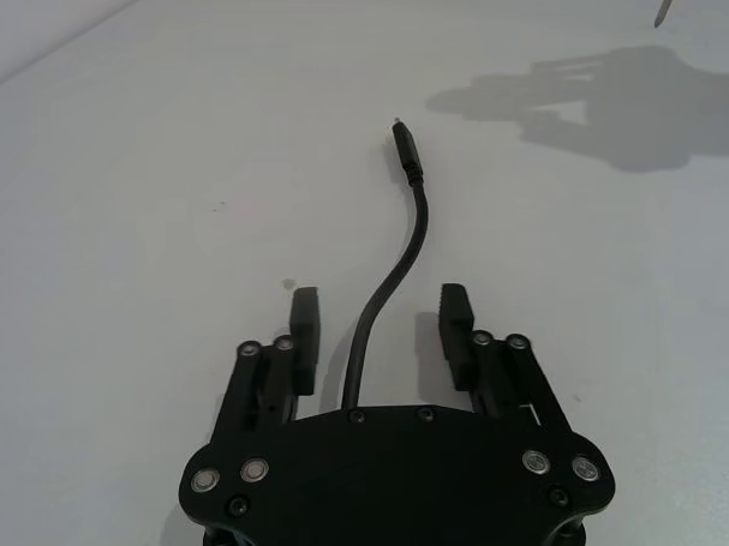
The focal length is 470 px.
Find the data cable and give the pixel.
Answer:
(420, 225)

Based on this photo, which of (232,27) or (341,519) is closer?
(341,519)

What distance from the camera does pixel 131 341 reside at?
19.3cm

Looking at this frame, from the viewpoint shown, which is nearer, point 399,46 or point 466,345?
point 466,345

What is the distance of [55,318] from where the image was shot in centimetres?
20.5

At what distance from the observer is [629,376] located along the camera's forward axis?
0.535 ft

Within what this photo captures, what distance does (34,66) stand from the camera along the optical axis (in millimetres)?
370

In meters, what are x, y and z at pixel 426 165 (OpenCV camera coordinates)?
(0.032, -0.056, 0.244)

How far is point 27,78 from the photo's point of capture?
1.176 feet

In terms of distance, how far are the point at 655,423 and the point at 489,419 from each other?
0.080 m

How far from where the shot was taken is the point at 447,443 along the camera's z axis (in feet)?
0.342

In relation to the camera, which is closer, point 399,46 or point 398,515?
point 398,515

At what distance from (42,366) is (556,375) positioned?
20.0cm

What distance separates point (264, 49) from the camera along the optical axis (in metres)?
0.342

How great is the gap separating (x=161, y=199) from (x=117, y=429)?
128mm

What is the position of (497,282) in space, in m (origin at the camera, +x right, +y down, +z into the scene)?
(0.055, 0.004, 0.195)

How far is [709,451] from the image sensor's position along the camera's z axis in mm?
146
